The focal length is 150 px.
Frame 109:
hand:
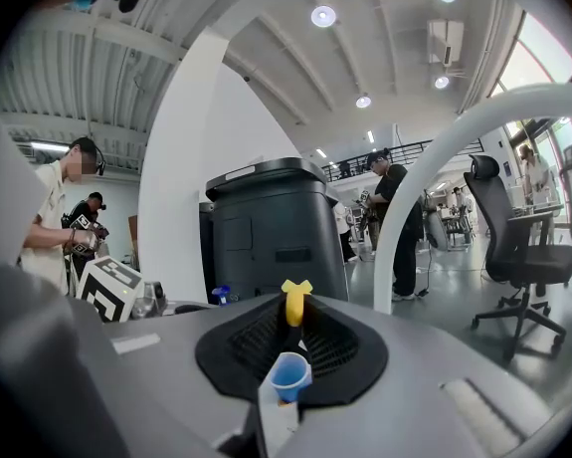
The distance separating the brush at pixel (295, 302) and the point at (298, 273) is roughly 39.9 cm.
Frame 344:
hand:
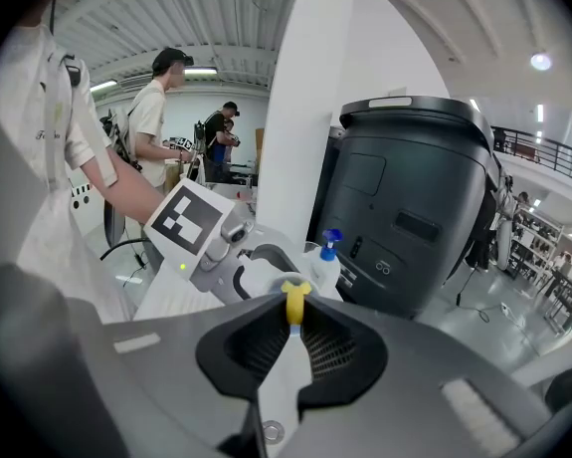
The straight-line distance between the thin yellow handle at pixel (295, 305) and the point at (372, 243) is 42.7 cm.
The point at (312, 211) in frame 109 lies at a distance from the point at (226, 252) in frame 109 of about 37.9 cm.
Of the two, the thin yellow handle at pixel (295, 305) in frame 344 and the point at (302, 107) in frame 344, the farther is the point at (302, 107) in frame 344.
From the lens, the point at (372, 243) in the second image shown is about 43.1 cm away.
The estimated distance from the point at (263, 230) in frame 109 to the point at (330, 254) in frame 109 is 25.0 cm.
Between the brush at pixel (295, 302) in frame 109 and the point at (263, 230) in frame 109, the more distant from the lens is the point at (263, 230) in frame 109.
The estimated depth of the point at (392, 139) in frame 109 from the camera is 419.2 cm.
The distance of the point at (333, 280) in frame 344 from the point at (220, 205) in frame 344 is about 23.3 cm.
